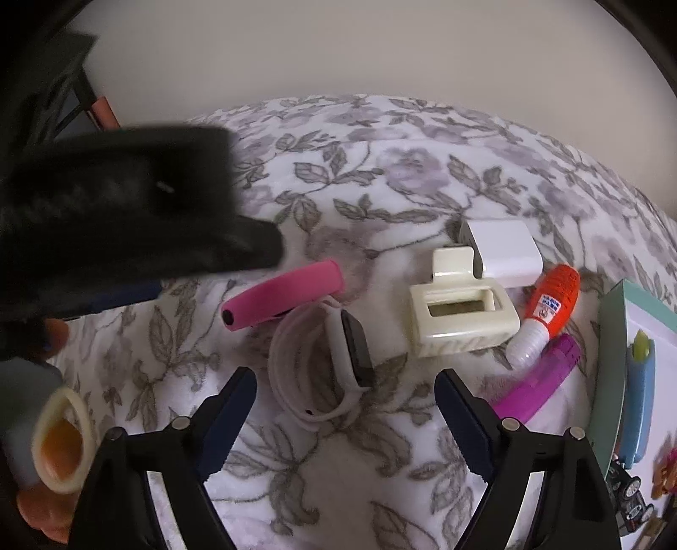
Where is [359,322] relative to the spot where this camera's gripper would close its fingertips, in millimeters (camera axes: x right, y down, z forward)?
(7, -24, 4)

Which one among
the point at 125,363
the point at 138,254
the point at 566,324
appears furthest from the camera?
the point at 125,363

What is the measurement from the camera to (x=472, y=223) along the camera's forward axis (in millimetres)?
135

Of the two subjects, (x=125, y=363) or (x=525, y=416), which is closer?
(x=525, y=416)

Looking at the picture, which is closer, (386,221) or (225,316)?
(225,316)

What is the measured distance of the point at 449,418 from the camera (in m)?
0.093

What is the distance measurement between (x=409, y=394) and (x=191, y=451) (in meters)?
0.102

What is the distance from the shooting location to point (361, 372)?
109 millimetres

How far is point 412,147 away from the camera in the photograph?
0.732 ft

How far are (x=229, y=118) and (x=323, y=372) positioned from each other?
52.3 cm

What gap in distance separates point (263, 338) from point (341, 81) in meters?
0.430

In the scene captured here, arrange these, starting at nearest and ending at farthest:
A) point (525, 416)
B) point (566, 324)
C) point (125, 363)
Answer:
1. point (525, 416)
2. point (566, 324)
3. point (125, 363)

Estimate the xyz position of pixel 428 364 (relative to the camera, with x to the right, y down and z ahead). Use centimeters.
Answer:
(4.4, 3.5, 12.8)

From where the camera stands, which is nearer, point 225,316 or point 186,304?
point 225,316

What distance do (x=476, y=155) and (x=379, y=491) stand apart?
283 mm

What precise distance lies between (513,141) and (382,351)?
0.287 meters

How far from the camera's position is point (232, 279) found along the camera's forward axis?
0.178 m

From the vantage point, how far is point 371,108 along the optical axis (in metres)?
0.286

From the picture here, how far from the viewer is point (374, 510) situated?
0.096 meters

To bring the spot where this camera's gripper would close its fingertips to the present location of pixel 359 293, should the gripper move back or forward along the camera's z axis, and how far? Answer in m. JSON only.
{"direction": "forward", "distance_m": 0.025}

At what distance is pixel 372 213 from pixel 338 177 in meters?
0.060

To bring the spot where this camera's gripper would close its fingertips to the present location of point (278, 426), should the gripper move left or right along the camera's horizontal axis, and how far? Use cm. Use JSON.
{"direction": "left", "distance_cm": 3.6}

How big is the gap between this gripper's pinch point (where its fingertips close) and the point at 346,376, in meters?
0.026

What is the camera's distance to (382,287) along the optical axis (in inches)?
6.07

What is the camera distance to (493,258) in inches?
4.82

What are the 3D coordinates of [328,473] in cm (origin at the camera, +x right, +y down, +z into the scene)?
(-0.7, 8.8, 10.9)

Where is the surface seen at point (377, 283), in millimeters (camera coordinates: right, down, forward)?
(21, -9, 156)
